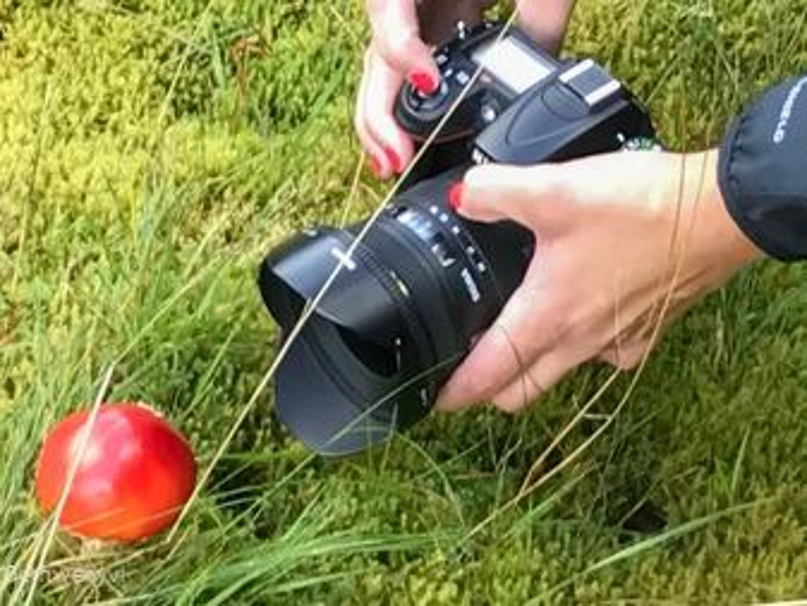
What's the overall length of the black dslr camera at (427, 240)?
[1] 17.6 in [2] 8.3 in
2
